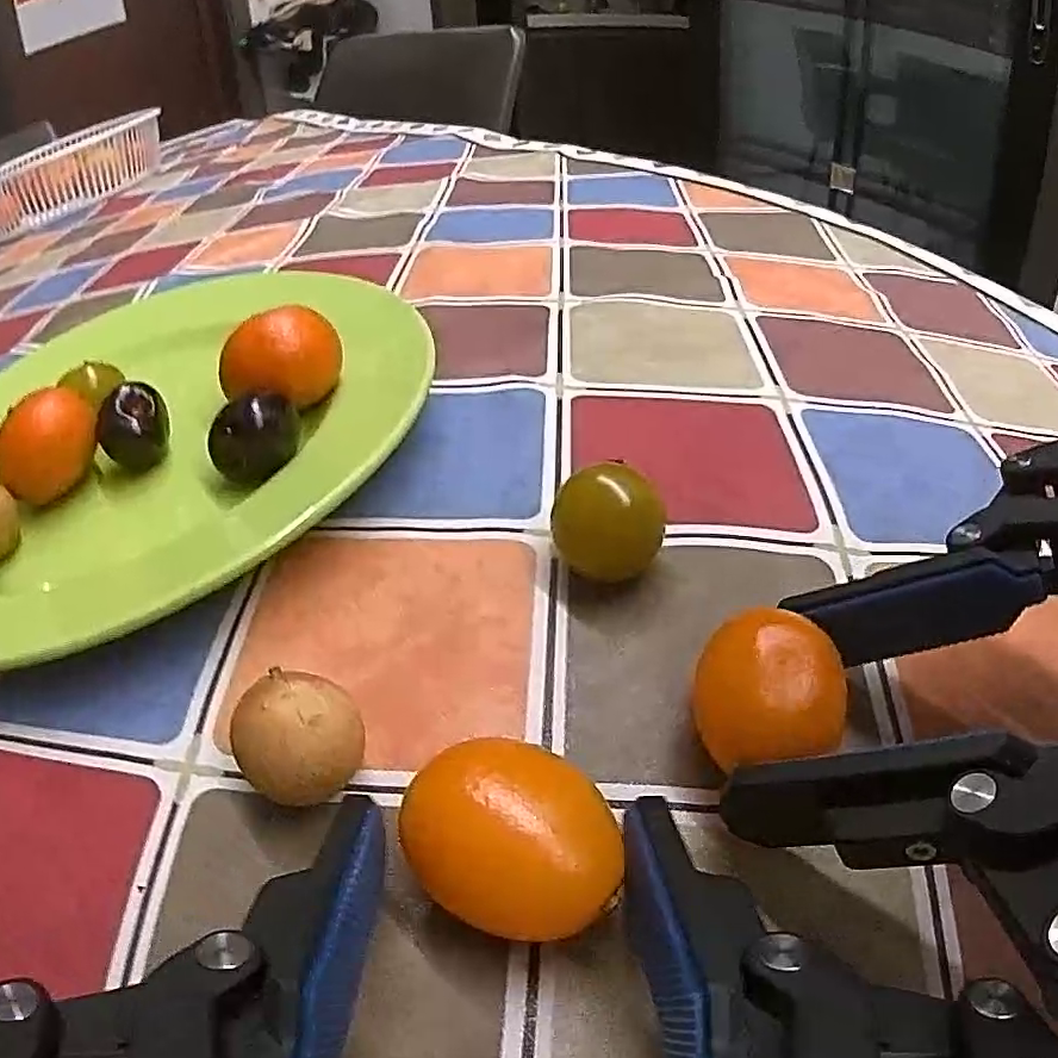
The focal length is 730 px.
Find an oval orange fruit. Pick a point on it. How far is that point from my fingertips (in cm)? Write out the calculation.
Where the fingertips would meet: at (501, 819), depth: about 13.1 cm
Oval orange fruit: at (511, 839), depth: about 10.7 cm
Ahead = object depth - fingertip depth = 10.7 - 13.1 = -2.4 cm
Right of the fingertips: about 0.2 cm
Down from the fingertips: about -0.3 cm
Straight-line distance = sqrt(ahead^2 + right^2 + down^2) = sqrt((-2.4)^2 + 0.2^2 + (-0.3)^2) = 2.4 cm
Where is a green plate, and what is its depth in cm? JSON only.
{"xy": [130, 583], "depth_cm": 16.8}
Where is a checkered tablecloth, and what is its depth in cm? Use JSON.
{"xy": [35, 869], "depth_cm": 13.1}
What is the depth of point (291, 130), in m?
0.706
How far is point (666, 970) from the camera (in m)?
0.085
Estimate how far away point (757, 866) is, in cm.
12.6
